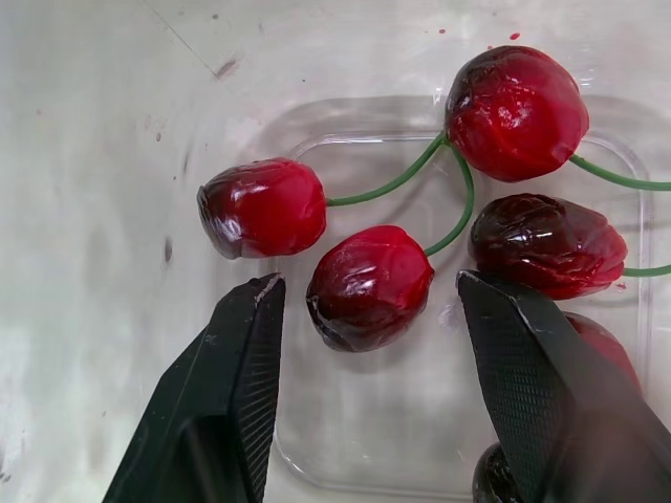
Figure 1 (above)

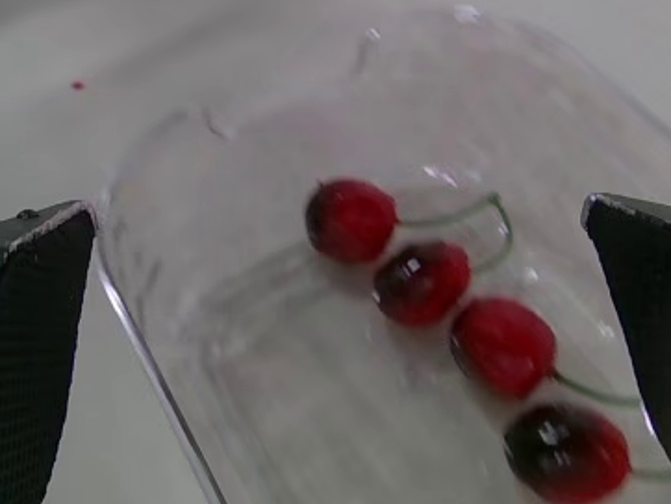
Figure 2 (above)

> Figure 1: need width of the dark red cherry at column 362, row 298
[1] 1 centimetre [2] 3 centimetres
[2]
